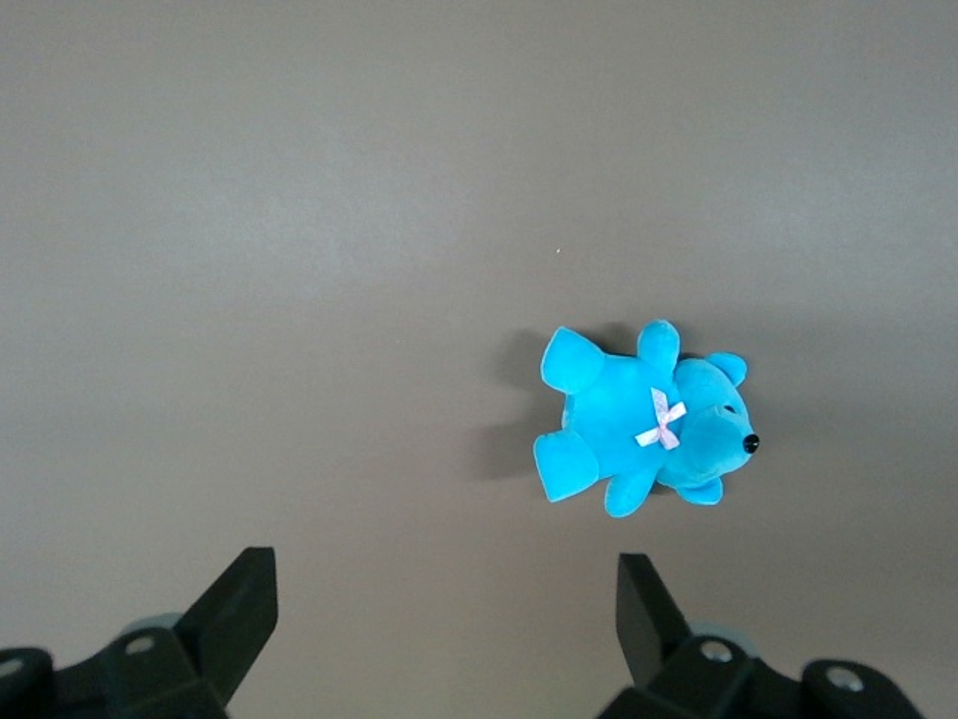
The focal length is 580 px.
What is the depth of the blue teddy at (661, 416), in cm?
49.0
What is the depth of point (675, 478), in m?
0.51
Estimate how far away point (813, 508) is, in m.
0.55
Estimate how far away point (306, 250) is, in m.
0.53
